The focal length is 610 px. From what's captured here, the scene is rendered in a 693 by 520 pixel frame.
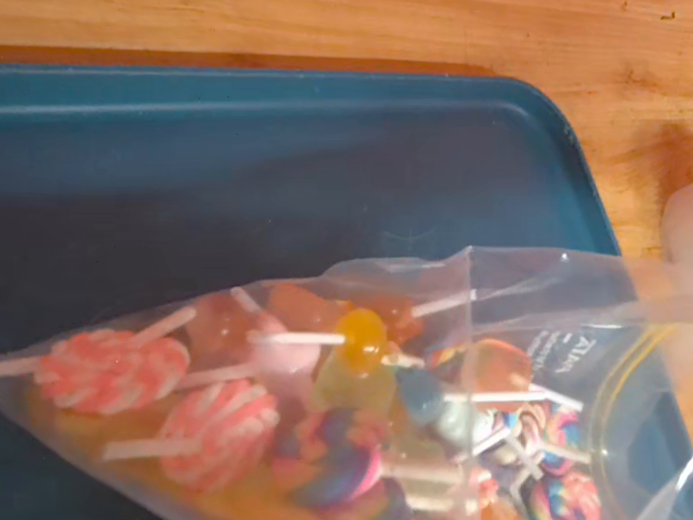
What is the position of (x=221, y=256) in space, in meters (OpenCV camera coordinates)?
(-0.038, -0.001, 0.199)

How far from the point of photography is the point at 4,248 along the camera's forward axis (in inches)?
6.82

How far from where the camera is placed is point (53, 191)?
0.18 m

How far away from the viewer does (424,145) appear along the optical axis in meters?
0.26

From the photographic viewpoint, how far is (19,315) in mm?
169

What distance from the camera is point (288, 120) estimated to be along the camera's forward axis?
0.748 ft

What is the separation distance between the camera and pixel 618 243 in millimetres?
303

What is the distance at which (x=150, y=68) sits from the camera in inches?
7.88

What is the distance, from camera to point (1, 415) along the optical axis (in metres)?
0.16

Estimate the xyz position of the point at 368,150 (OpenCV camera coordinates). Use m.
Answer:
(0.010, -0.040, 0.240)

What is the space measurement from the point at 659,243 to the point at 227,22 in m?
0.24

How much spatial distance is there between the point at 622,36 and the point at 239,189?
281 millimetres

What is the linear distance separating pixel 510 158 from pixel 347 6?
95 mm

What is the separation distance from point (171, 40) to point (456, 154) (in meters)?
0.12

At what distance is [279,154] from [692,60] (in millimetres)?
331

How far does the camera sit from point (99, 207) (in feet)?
0.61

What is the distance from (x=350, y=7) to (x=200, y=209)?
11.7 centimetres

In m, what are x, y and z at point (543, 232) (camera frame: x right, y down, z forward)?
(0.092, -0.012, 0.271)
